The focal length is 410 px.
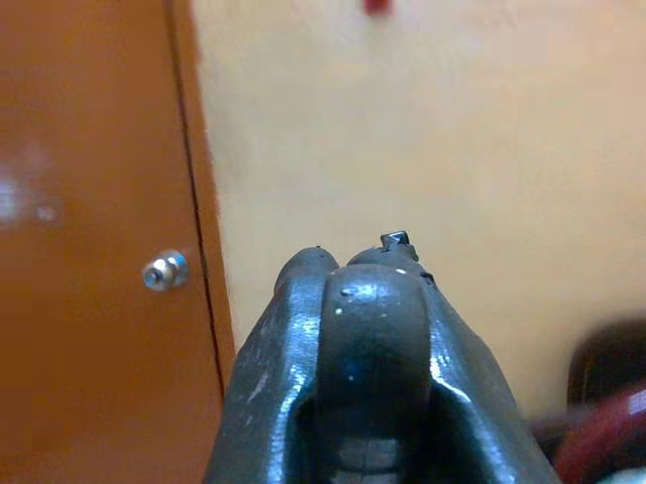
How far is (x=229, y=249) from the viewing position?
26.42 inches

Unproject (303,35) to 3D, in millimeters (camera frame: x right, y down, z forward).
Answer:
(-29, -294, 605)

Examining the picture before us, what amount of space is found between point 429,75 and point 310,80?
0.562 feet

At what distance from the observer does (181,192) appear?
0.648m

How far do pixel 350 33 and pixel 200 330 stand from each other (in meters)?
0.516

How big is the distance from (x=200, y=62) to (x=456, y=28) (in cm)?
37.3

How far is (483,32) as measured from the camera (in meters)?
0.572

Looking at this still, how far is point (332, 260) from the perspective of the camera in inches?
3.35

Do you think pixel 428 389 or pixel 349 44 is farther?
pixel 349 44

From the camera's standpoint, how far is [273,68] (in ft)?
2.022

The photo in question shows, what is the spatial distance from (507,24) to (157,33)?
19.51 inches

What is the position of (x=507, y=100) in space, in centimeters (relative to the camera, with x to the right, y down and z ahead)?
(25.9, -19.3, 58.5)

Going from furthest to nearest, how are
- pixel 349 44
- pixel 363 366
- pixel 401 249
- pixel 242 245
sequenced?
pixel 242 245
pixel 349 44
pixel 401 249
pixel 363 366

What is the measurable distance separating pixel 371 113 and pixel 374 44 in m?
0.094

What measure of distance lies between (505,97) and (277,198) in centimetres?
36.1

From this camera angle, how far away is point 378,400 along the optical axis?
5.7 centimetres

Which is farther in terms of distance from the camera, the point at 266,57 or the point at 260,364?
the point at 266,57

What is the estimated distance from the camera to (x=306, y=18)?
0.600 meters

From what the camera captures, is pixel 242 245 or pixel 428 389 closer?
pixel 428 389

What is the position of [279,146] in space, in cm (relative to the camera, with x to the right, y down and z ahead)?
(-6.7, -13.8, 63.4)

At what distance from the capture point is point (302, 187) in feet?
2.097

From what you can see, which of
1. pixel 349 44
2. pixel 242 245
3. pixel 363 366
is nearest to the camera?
pixel 363 366

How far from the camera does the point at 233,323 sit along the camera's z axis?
697 millimetres
